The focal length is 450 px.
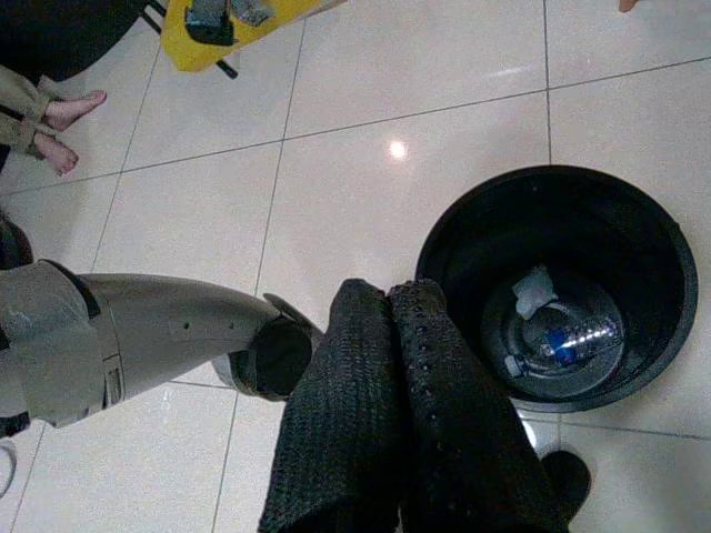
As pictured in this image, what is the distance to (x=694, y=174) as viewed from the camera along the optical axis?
624 mm

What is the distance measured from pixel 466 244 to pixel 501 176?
0.351 feet

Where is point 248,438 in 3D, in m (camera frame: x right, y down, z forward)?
(-0.190, 0.313, 0.791)

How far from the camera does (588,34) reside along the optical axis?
75.9cm

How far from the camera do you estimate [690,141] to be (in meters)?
0.642

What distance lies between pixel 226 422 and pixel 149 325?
0.614m

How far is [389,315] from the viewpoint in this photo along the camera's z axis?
81mm

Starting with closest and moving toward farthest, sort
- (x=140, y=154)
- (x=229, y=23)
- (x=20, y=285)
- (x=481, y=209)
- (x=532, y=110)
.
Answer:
(x=229, y=23) < (x=20, y=285) < (x=481, y=209) < (x=532, y=110) < (x=140, y=154)

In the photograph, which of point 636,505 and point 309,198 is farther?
point 309,198

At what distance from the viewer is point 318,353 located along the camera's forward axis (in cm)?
7.3

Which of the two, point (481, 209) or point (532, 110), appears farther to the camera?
point (532, 110)

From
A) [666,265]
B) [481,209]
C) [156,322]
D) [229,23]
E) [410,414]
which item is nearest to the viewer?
[410,414]

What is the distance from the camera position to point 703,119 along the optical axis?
64.3 cm

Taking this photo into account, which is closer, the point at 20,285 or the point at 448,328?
the point at 448,328

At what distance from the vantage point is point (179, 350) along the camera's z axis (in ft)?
0.978

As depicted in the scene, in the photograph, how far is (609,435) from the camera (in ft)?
1.923

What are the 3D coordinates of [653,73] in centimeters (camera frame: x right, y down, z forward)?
(46.7, -29.3, 69.4)

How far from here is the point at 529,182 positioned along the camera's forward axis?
0.501 metres

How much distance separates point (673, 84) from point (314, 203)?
0.630 meters

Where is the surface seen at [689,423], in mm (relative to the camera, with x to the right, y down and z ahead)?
(416, 202, 553)

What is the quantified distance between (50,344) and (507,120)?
2.485 ft

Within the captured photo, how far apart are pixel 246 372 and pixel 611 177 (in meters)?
0.401

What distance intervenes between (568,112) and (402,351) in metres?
0.794
